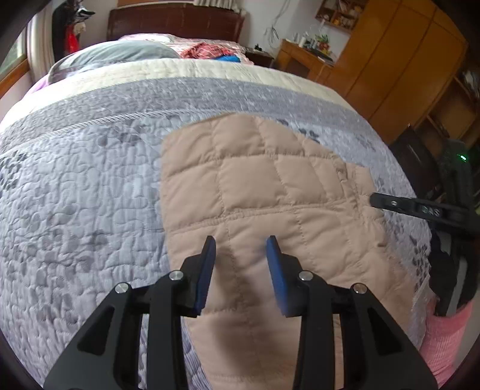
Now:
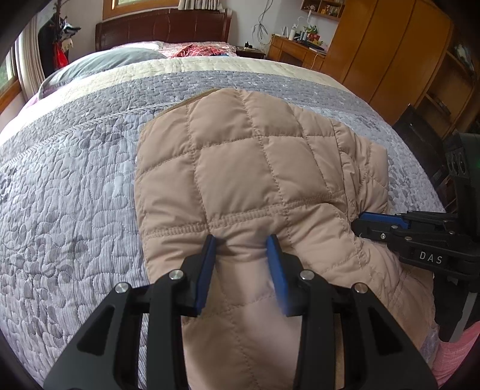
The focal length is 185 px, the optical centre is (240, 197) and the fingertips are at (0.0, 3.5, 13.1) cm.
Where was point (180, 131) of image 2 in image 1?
[206, 143]
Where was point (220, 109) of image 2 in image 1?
[240, 129]
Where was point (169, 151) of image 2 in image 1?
[197, 159]
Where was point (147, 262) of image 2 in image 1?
[172, 255]
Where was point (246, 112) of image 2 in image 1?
[260, 135]
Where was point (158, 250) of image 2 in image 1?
[181, 245]
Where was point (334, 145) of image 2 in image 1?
[331, 165]
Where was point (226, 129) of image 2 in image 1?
[245, 145]
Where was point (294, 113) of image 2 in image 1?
[298, 139]
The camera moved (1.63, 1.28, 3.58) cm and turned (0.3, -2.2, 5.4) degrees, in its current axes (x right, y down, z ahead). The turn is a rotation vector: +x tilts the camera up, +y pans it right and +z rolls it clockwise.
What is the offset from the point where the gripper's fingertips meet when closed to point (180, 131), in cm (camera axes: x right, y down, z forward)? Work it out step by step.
Match in image 1: (206, 143)
Lens distortion: too large to triangulate
Estimated depth: about 14.2 cm
Right of the camera: about -5.0 cm
Down from the camera: about -5.5 cm
From the fingertips = (right, down, depth) - fingertips = (-5.0, -5.5, 14.2) - (0.0, 3.5, 13.1) = (-5.0, -9.0, 1.1) cm
Is that point where the fingertips would close? no
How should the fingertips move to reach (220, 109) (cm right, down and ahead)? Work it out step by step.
Match in image 1: (240, 129)
Lens distortion: too large to triangulate
Estimated depth: about 14.7 cm
Right of the camera: about -1.7 cm
Down from the camera: about -7.6 cm
From the fingertips = (right, down, depth) - fingertips = (-1.7, -7.6, 14.7) - (0.0, 3.5, 13.1) = (-1.7, -11.1, 1.6) cm
Is that point where the fingertips would close? no
